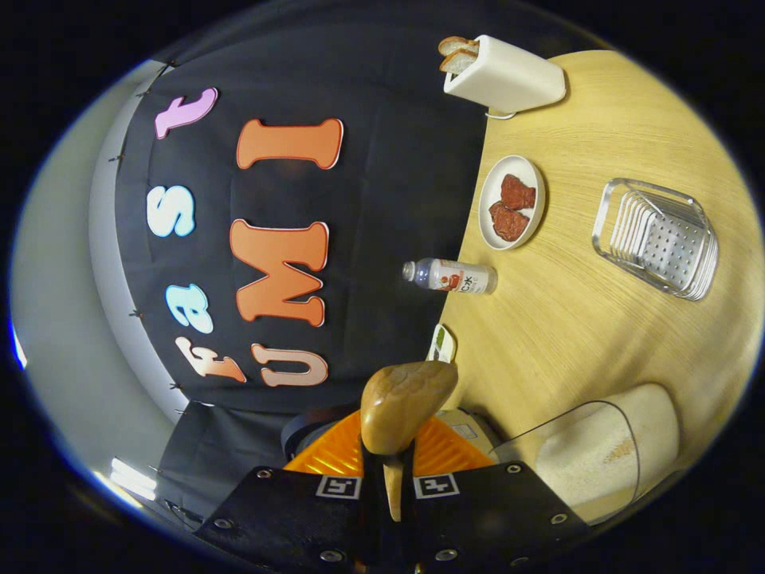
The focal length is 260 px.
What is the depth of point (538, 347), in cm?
35.1
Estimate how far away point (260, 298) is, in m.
0.747
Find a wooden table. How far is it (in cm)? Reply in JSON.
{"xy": [574, 326], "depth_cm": 27.6}
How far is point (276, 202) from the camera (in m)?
0.607
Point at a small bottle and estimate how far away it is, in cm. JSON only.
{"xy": [452, 277], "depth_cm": 46.8}
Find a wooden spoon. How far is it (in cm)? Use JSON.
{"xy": [404, 403], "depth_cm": 8.5}
